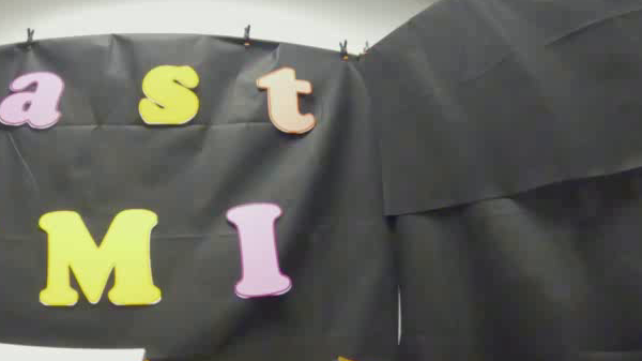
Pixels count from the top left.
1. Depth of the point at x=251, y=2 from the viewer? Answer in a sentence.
By my estimate, the point at x=251, y=2 is 139.2 cm from the camera.
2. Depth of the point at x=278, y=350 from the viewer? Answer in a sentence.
By my estimate, the point at x=278, y=350 is 94.9 cm from the camera.
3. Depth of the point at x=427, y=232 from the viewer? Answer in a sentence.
By my estimate, the point at x=427, y=232 is 105.0 cm from the camera.
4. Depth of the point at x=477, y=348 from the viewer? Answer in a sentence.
By my estimate, the point at x=477, y=348 is 80.1 cm from the camera.
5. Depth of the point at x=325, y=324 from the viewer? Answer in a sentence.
By my estimate, the point at x=325, y=324 is 103.7 cm from the camera.
